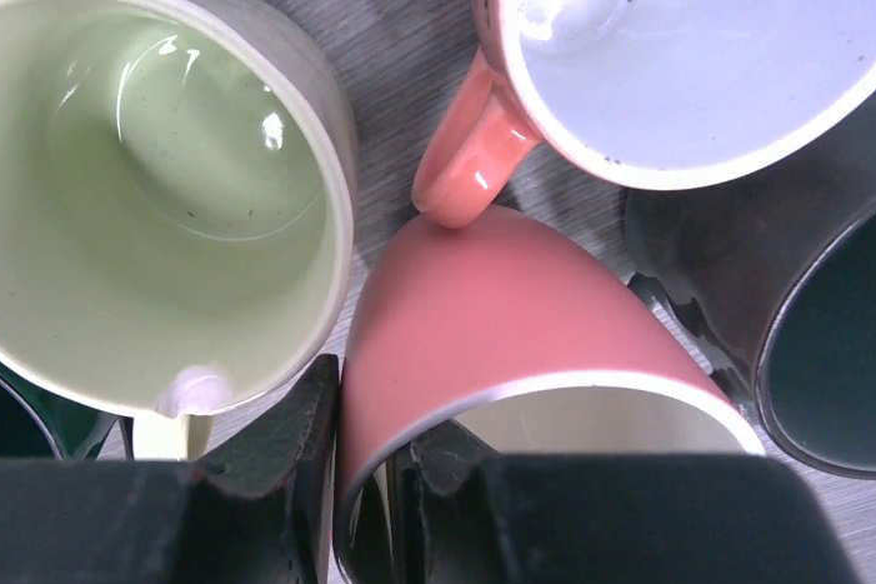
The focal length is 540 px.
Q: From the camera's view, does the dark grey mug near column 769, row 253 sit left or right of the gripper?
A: Right.
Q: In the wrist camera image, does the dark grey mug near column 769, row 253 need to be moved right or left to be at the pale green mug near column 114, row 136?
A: Left.
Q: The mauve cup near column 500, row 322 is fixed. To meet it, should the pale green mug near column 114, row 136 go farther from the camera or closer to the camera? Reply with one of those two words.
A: Closer.
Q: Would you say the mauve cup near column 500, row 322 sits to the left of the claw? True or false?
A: False.
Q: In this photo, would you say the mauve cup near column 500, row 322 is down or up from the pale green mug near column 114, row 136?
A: Down.
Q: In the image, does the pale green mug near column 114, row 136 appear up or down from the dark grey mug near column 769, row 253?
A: Up.
